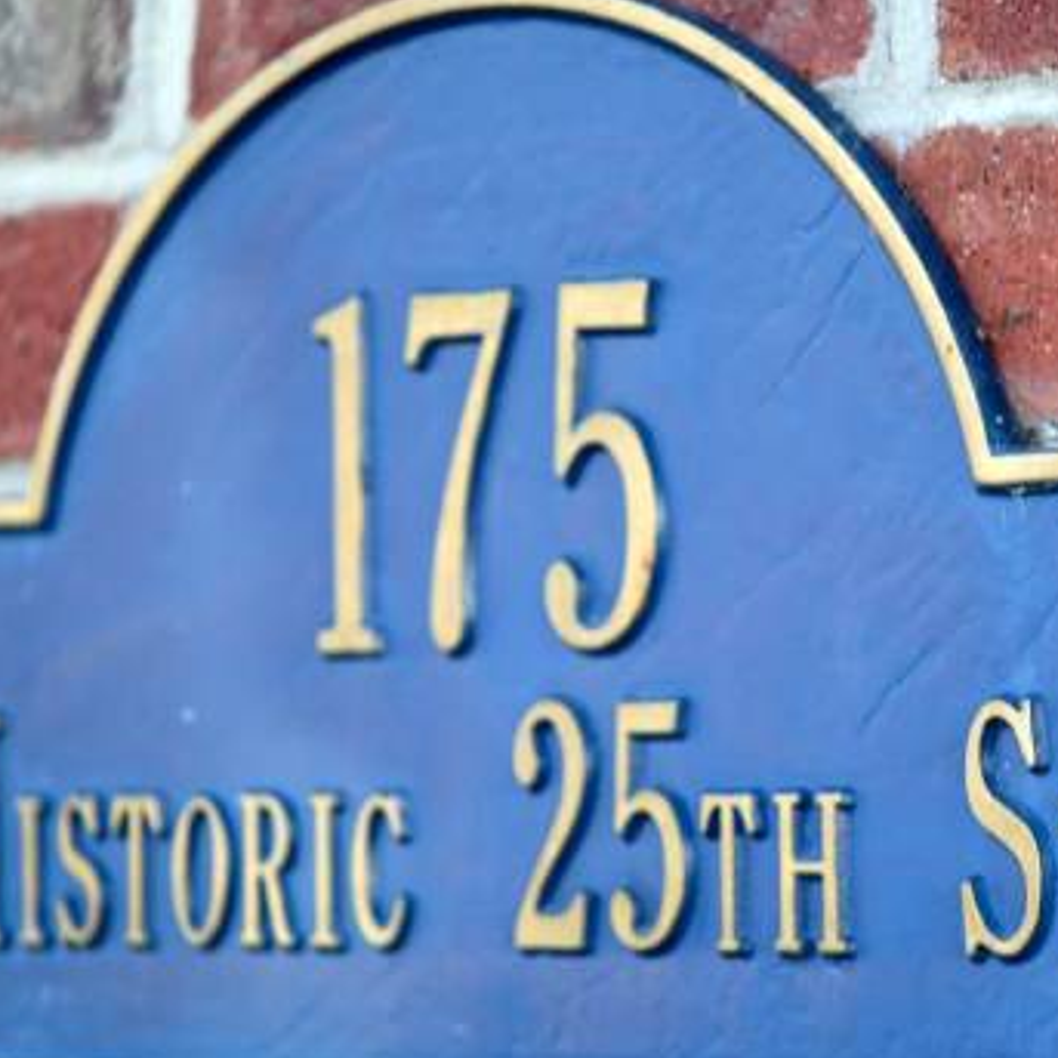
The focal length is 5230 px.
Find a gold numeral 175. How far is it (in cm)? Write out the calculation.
Position in the image: (467, 454)
Endpoints: (436, 646), (559, 288)
Size in the image = sqrt((559 - 436)^2 + (646 - 288)^2) = 379 px
Actual size ≈ 8.1 cm
Depth = focal length * actual size / size in the image = 5230 * 8.1 / 379 = 111.8 cm
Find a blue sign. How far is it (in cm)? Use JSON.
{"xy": [562, 652], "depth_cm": 111.0}
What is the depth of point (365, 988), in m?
1.13
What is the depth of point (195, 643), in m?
1.15
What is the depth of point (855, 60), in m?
1.09
